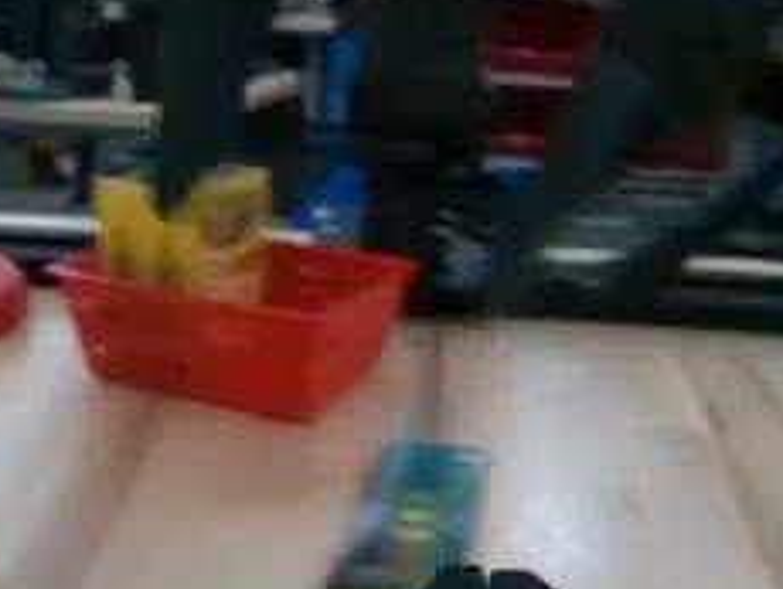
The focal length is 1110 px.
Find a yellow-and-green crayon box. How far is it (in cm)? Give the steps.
Location: (195, 250)
Opposite edges: (100, 234), (267, 234)
Size in the image = 267 - 100 = 167 px
Actual size ≈ 8.3 cm
Depth = focal length · actual size / size in the image = 1110 · 8.3 / 167 = 55.2 cm
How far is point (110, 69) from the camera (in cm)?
199.2
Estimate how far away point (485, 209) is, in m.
0.675
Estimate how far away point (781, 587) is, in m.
0.402
